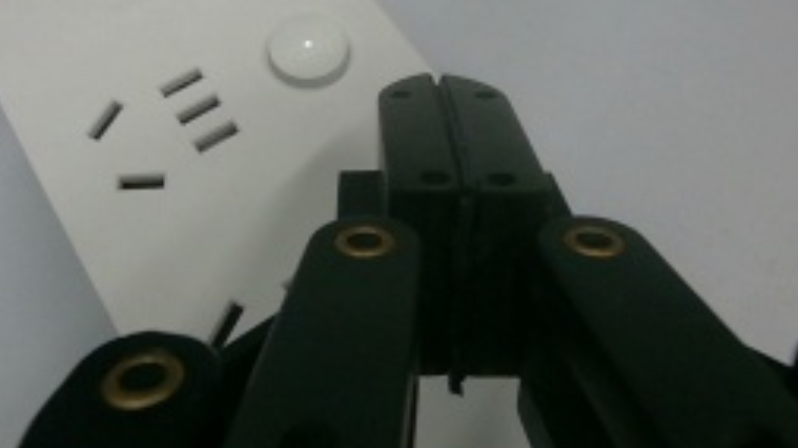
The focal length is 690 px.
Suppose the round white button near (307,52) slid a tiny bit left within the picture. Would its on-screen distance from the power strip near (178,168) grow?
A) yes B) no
B
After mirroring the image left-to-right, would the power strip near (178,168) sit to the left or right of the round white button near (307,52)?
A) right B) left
A
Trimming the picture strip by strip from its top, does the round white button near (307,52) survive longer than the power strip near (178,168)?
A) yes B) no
B
